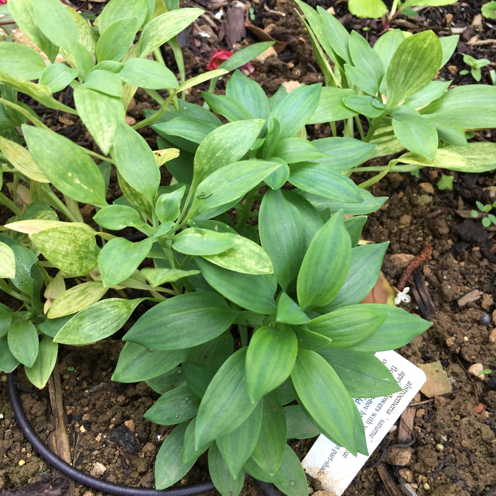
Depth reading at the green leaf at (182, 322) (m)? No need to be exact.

0.39 metres.

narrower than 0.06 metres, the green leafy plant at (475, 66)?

Yes.

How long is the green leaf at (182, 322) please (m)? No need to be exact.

0.07 metres.

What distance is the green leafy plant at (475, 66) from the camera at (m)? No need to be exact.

0.66 metres.

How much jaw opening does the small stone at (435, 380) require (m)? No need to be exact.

0.02 metres.

